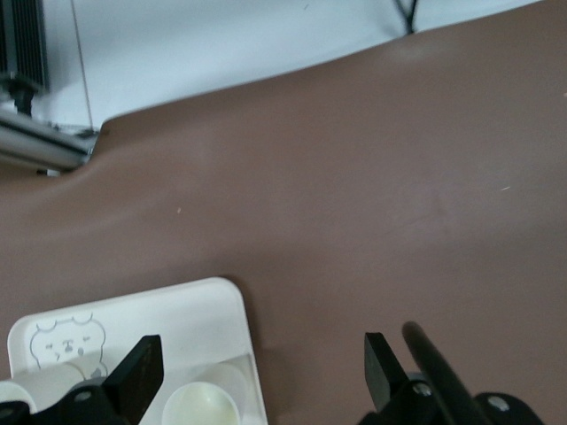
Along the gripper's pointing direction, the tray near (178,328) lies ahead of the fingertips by 9 inches.
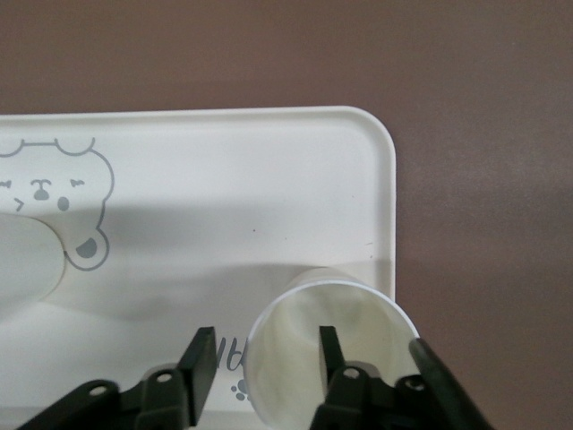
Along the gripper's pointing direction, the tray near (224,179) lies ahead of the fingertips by 3 inches.
